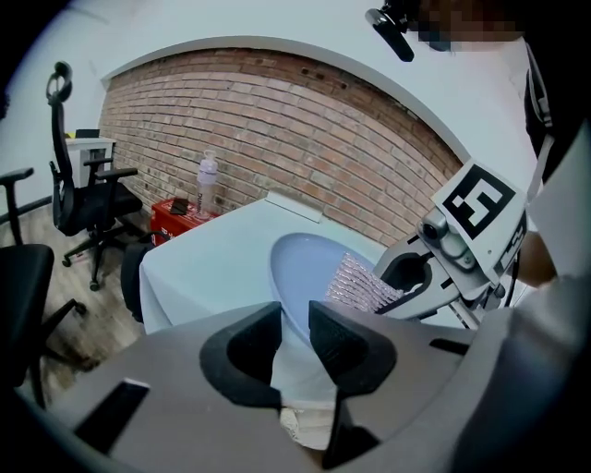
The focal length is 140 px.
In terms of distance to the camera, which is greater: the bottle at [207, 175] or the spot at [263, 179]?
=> The spot at [263, 179] lies farther out.
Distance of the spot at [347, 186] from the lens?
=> It's roughly 63.9 cm from the lens.
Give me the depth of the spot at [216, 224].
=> 24.1 cm from the camera.
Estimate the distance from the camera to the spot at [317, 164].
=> About 61.2 cm.
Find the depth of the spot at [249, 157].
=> It's 61.2 cm away.
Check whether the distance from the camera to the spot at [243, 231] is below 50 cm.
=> Yes
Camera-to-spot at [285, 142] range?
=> That's 58.1 cm.
